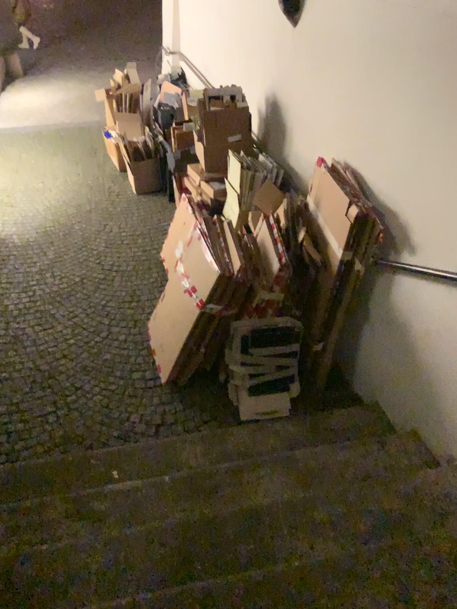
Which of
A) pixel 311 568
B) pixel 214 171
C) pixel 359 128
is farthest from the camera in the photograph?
pixel 214 171

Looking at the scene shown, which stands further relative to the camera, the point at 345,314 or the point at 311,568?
the point at 345,314

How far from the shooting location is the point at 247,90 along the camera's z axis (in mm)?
4035

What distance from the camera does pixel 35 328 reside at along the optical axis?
3564mm

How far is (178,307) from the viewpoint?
3137mm

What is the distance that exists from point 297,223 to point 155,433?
1.44 m

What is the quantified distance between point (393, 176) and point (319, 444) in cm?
135

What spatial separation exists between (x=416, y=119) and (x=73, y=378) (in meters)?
2.42

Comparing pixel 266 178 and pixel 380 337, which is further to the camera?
pixel 266 178

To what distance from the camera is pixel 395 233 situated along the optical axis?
2.39 m

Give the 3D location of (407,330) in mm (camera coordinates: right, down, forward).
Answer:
(851, 155, 2395)

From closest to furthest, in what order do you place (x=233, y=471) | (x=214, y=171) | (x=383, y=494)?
(x=383, y=494)
(x=233, y=471)
(x=214, y=171)

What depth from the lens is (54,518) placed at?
212 cm

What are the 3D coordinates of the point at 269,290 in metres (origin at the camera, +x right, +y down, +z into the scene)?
(0.23, -0.04, 2.78)

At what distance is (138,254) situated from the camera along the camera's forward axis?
14.4 feet

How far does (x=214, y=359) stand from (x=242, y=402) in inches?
14.1

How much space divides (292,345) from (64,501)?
143 cm

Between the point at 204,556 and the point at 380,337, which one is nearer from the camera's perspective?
the point at 204,556

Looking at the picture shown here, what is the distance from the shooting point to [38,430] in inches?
111

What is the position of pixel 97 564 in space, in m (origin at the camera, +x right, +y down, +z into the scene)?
(-0.47, 0.97, 1.84)

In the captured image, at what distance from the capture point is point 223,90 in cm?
390

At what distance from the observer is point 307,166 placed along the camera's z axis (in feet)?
10.5

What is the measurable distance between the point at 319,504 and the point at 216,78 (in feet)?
13.6
